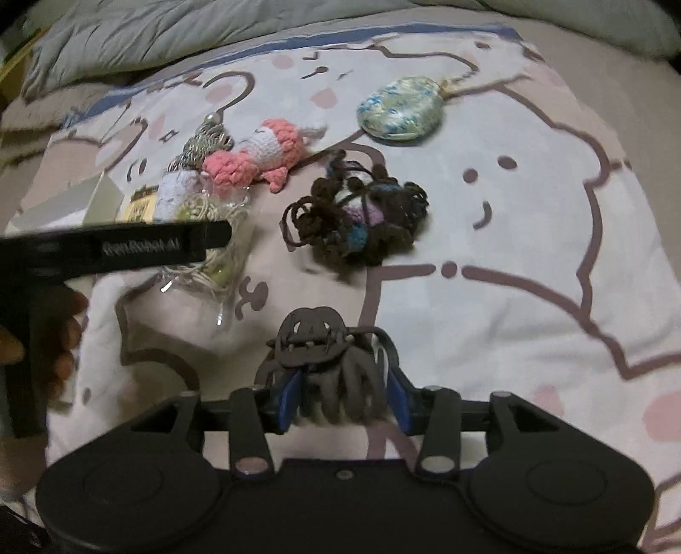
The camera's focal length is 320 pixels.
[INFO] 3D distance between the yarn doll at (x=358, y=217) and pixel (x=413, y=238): 6 centimetres
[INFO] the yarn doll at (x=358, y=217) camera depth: 20 centimetres
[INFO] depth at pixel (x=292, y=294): 24 centimetres
